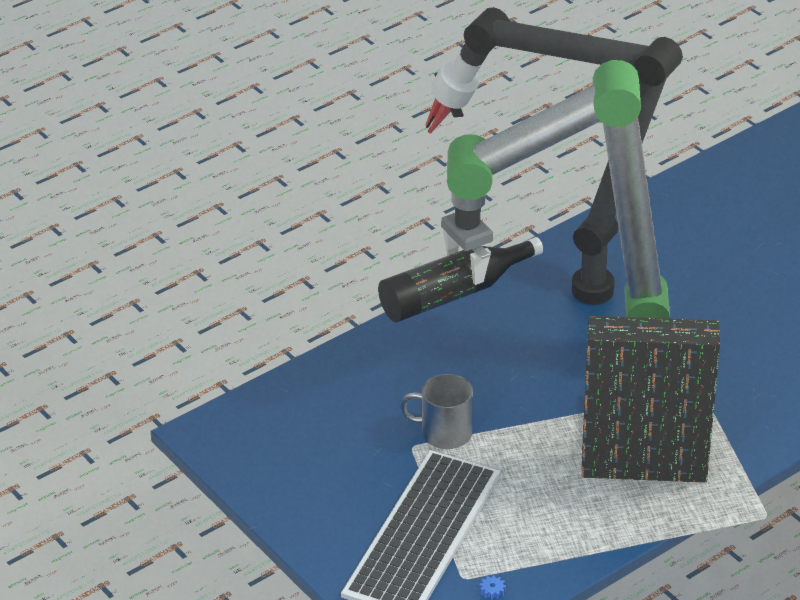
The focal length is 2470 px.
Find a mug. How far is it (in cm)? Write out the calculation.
Location: (444, 411)
Edge pixels: (437, 375), (437, 446)
Size in the image = 446 − 375 = 71 px
Real size ≈ 12.1 cm
Depth = focal length × real size ÷ size in the image = 2470 × 12.1 ÷ 71 = 420.9 cm
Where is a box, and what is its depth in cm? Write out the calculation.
Location: (649, 398)
Edge pixels: (585, 395), (714, 402)
Size in the image = √((714 − 585)² + (402 − 395)²) = 129 px
Real size ≈ 20.9 cm
Depth = focal length × real size ÷ size in the image = 2470 × 20.9 ÷ 129 = 400.2 cm
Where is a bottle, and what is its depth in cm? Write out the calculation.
Location: (447, 280)
Edge pixels: (381, 304), (541, 244)
Size in the image = √((541 − 381)² + (304 − 244)²) = 171 px
Real size ≈ 30.8 cm
Depth = focal length × real size ÷ size in the image = 2470 × 30.8 ÷ 171 = 444.9 cm
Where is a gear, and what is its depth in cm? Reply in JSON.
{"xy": [492, 587], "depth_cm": 393.8}
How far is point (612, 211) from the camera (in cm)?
435.0
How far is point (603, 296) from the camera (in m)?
4.47
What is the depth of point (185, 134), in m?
6.27
